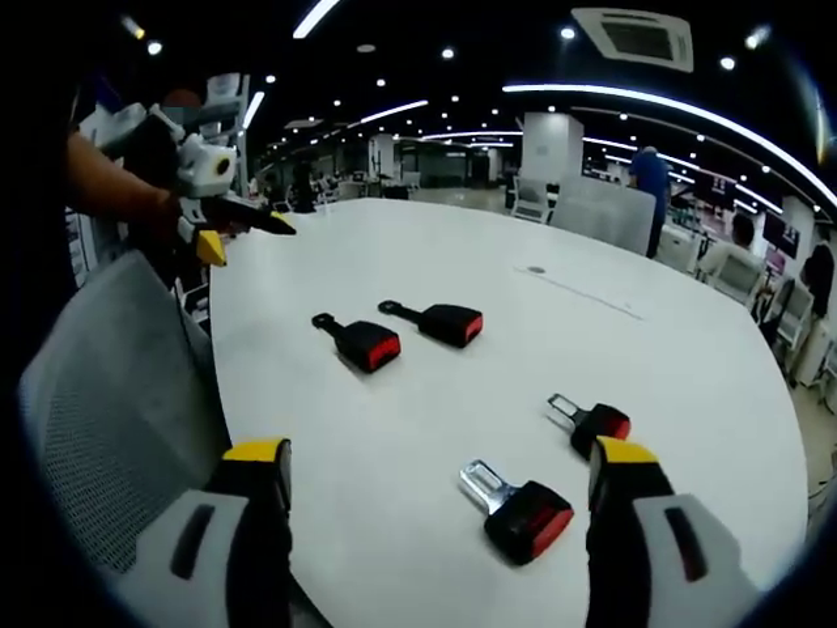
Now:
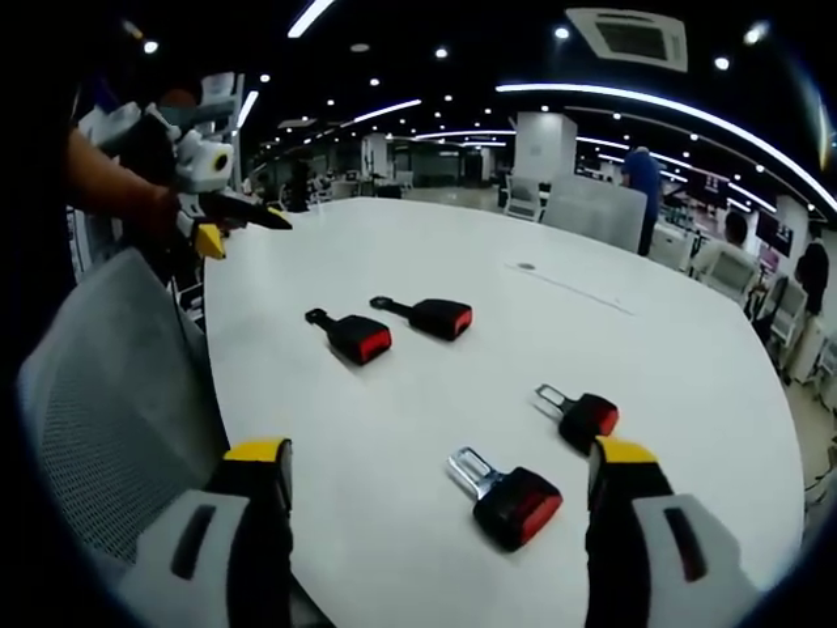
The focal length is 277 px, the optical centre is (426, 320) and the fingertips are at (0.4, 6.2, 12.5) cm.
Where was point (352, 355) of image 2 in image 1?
[360, 362]
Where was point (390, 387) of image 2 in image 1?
[399, 396]
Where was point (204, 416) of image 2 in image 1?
[208, 420]
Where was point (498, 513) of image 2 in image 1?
[509, 527]
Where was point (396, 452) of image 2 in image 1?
[405, 463]
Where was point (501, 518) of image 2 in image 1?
[512, 532]
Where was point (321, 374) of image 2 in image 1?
[327, 381]
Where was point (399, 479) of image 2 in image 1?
[408, 491]
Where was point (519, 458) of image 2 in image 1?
[530, 470]
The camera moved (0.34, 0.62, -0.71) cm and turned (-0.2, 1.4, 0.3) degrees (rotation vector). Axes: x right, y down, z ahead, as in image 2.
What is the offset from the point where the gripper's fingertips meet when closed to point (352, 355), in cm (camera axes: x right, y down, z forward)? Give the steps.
In image 1: (360, 362)
Lens distortion: small
Corrected for the turn = (360, 362) rotated by (0.2, -1.4, -0.3) degrees = (353, 362)
Parallax in y = 362 - 355 = 7 px, too small to triangulate
Depth by eye ~ 29.2 cm
Right of the camera ~ -8.1 cm
Down from the camera ~ 3.8 cm
From the fingertips = (right, down, depth) - fingertips = (-8.1, 3.8, 29.2) - (0.4, 6.2, 12.5) = (-8.5, -2.4, 16.7) cm
Between the fingers? no
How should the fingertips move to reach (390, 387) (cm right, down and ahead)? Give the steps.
In image 1: (399, 396)
Lens distortion: small
Corrected for the turn = (399, 396) rotated by (0.2, -1.4, -0.3) degrees = (393, 395)
Parallax in y = 395 - 387 = 8 px, too small to triangulate
Depth by eye ~ 26.7 cm
Right of the camera ~ -3.6 cm
Down from the camera ~ 6.7 cm
From the fingertips = (right, down, depth) - fingertips = (-3.6, 6.7, 26.7) - (0.4, 6.2, 12.5) = (-4.0, 0.5, 14.2) cm
Between the fingers? no
